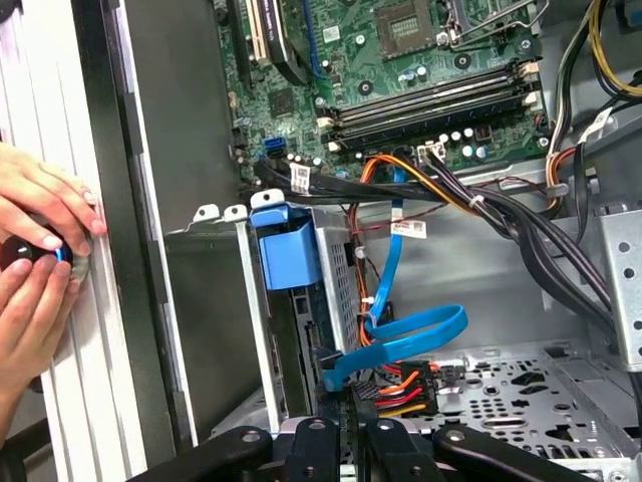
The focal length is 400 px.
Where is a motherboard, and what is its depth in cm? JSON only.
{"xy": [337, 82], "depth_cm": 32.6}
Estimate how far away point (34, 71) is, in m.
0.44
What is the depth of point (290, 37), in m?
0.27
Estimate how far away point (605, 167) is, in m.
0.22
